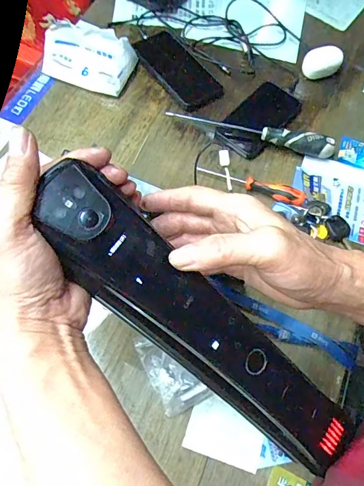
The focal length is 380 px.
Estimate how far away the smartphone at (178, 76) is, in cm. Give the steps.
Edge pixels: (145, 38), (209, 103)
Physical size across the line of sight: about 15.1 cm
Apparent size = sqrt((209 - 145)^2 + (103 - 38)^2) = 91 px
Depth = focal length * physical size / apparent size = 380 * 15.1 / 91 = 63.1 cm
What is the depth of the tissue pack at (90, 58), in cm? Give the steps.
Edge pixels: (44, 39), (136, 65)
Physical size across the line of sight: about 15.2 cm
Apparent size = sqrt((136 - 44)^2 + (65 - 39)^2) = 96 px
Depth = focal length * physical size / apparent size = 380 * 15.2 / 96 = 60.2 cm
